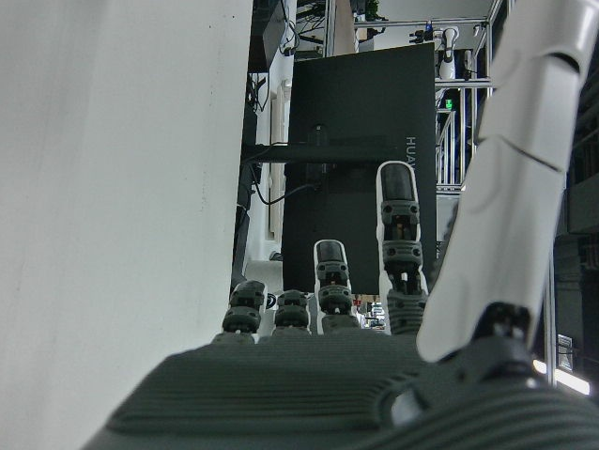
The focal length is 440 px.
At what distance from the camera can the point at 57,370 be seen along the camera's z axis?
0.322m

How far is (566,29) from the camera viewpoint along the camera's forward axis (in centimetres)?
8.0

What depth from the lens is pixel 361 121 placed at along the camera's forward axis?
91.5 centimetres

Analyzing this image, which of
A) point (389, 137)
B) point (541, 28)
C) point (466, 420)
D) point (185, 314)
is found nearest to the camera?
point (466, 420)

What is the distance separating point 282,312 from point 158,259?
263 millimetres

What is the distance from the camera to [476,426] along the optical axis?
6.1 centimetres

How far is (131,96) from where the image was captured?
404mm

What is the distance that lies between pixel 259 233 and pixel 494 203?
1.021 m

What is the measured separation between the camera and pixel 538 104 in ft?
0.256

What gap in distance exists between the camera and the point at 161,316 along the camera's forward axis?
0.471 m

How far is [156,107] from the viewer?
44.8 centimetres

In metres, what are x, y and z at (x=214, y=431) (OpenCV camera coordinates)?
(-0.015, 0.036, 0.075)

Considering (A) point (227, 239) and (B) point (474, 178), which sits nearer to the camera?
(B) point (474, 178)

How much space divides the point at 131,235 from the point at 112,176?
0.062 m

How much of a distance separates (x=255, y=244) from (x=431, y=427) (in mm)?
1008

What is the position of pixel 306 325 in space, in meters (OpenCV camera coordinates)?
(0.004, 0.054, 0.232)

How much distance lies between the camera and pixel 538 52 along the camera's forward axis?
8.1cm

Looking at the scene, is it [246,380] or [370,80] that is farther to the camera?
[370,80]

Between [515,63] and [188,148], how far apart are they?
18.89 inches

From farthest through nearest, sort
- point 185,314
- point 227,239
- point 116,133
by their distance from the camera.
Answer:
1. point 227,239
2. point 185,314
3. point 116,133

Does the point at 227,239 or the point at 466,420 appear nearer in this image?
the point at 466,420

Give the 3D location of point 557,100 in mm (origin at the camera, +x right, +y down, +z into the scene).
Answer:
(47, -22, 79)
